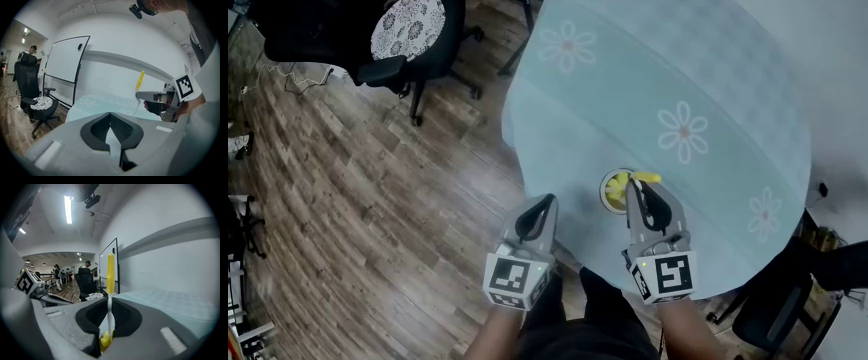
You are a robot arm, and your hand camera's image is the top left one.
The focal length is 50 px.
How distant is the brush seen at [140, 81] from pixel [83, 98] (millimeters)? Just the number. 535
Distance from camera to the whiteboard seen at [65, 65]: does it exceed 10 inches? Yes
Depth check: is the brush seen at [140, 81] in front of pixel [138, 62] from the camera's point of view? Yes
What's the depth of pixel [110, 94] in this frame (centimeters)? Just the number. 101.9
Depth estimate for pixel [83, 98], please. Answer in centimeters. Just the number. 50.8
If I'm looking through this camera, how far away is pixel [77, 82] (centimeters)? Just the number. 108.1
